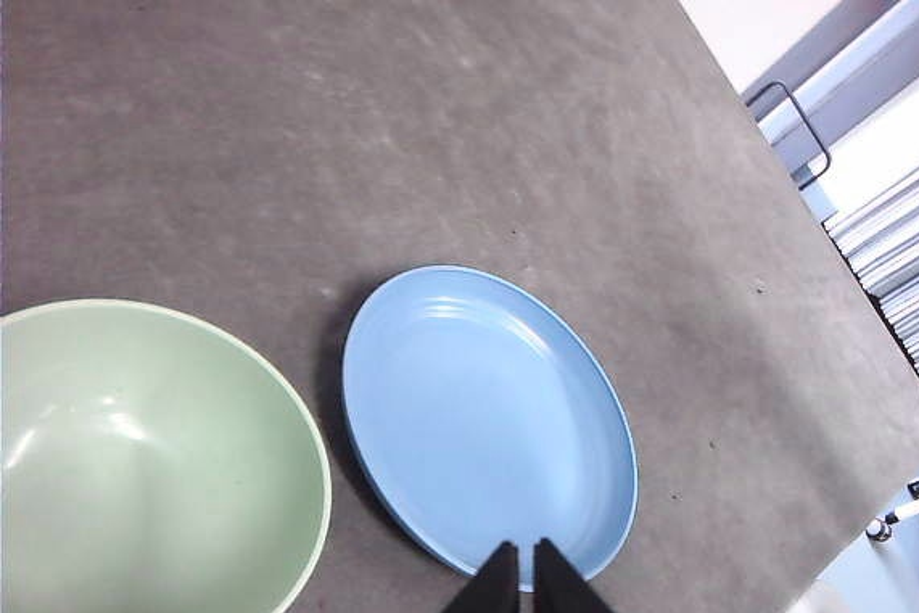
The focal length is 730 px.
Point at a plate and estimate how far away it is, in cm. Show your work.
Pixel: (485, 419)
Opposite edges: (382, 284), (593, 575)
Size in pixels = √((593 − 382)² + (575 − 284)²) = 359 px
Actual size ≈ 19.4 cm
Depth = focal length × actual size ÷ size in pixels = 730 × 19.4 ÷ 359 = 39.4 cm
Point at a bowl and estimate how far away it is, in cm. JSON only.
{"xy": [137, 485], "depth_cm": 29.6}
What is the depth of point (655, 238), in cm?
68.2
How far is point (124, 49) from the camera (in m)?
0.398
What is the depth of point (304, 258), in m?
0.408
